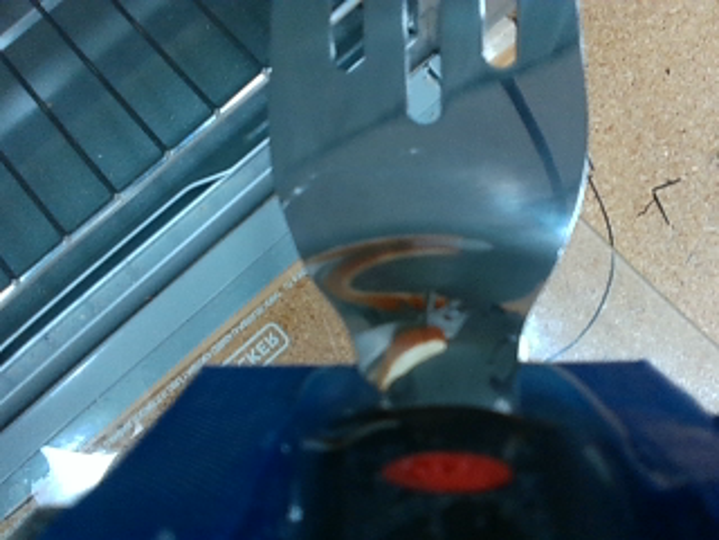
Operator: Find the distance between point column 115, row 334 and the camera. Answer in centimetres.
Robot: Around 24.6cm
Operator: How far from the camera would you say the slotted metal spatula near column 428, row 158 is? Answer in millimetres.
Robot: Around 100mm
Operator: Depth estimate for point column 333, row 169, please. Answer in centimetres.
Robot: Around 10.1cm
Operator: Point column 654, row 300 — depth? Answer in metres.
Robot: Around 0.305m
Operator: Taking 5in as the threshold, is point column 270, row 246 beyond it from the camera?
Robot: Yes
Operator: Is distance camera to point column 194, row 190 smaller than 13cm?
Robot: No
